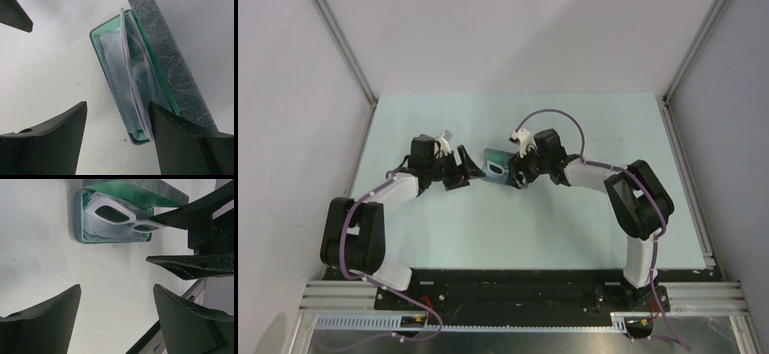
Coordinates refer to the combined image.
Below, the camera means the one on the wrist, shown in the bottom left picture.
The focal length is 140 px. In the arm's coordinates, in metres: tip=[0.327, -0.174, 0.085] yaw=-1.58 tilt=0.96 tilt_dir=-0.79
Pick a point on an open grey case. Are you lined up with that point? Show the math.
Open grey case: pixel (77, 219)
Going straight down, the gripper lands at: (77, 270)
Gap right in the picture ≈ 0.001 m
Gap up in the picture ≈ 0.069 m
Picture right, in the arm's axes = (cos(yaw), sin(yaw)) = (cos(-1.58), sin(-1.58)) = (-0.009, -1.000)
Picture up, in the arm's axes = (-sin(yaw), cos(yaw)) = (1.000, -0.009)
Move = gap right × picture right + gap up × picture up = 0.001 × (-0.009, -1.000) + 0.069 × (1.000, -0.009) = (0.069, -0.002) m
Goal = tip + move = (0.327, -0.174) + (0.069, -0.002) = (0.396, -0.176) m
Length of the move = √(0.069² + (-0.002)²) = 0.069 m
Lined up (within 0.02 m)? 0.069 ≥ 0.02, so no
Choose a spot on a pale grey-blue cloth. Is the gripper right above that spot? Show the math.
Pale grey-blue cloth: pixel (96, 228)
Going straight down, the gripper lands at: (77, 270)
Gap right in the picture ≈ 0.028 m
Gap up in the picture ≈ 0.057 m
Picture right, in the arm's axes = (cos(yaw), sin(yaw)) = (cos(-1.58), sin(-1.58)) = (-0.009, -1.000)
Picture up, in the arm's axes = (-sin(yaw), cos(yaw)) = (1.000, -0.009)
Move = gap right × picture right + gap up × picture up = 0.028 × (-0.009, -1.000) + 0.057 × (1.000, -0.009) = (0.057, -0.029) m
Goal = tip + move = (0.327, -0.174) + (0.057, -0.029) = (0.384, -0.203) m
Length of the move = √(0.057² + (-0.029)²) = 0.064 m
Lined up (within 0.02 m)? 0.064 ≥ 0.02, so no
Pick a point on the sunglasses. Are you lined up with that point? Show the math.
Sunglasses: pixel (120, 215)
Going straight down, the gripper lands at: (77, 270)
Gap right in the picture ≈ 0.061 m
Gap up in the picture ≈ 0.076 m
Picture right, in the arm's axes = (cos(yaw), sin(yaw)) = (cos(-1.58), sin(-1.58)) = (-0.009, -1.000)
Picture up, in the arm's axes = (-sin(yaw), cos(yaw)) = (1.000, -0.009)
Move = gap right × picture right + gap up × picture up = 0.061 × (-0.009, -1.000) + 0.076 × (1.000, -0.009) = (0.075, -0.062) m
Goal = tip + move = (0.327, -0.174) + (0.075, -0.062) = (0.402, -0.236) m
Length of the move = √(0.075² + (-0.062)²) = 0.097 m
Lined up (within 0.02 m)? 0.097 ≥ 0.02, so no
